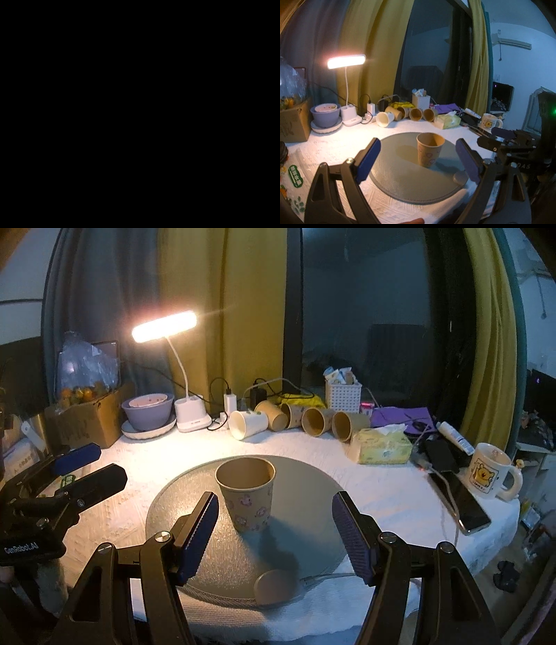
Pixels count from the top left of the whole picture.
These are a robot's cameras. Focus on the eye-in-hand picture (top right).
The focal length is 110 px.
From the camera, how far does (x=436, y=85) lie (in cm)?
108.7

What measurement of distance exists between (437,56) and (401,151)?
3.213 ft

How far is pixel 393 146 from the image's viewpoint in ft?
1.148

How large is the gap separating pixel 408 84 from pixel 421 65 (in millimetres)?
218

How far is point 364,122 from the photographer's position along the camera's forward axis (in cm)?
49.0

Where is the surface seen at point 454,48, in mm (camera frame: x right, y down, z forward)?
(470, -808, 1121)

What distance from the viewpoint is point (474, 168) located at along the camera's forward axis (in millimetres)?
71

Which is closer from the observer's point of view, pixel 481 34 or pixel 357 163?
pixel 357 163

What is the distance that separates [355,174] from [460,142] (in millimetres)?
106

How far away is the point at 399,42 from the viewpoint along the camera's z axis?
50.3 cm

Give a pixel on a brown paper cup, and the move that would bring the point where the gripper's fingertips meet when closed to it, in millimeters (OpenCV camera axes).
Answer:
(429, 150), offset (29, 57, 108)

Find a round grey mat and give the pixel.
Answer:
[404, 174]

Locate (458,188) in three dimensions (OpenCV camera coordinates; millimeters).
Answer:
(99, 190, 194)

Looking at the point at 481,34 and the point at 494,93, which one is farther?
the point at 494,93

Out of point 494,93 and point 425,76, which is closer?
point 425,76

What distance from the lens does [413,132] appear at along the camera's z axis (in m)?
0.457

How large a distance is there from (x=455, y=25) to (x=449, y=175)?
159.0cm

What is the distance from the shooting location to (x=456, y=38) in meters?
1.047

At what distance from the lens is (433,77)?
3.327 feet
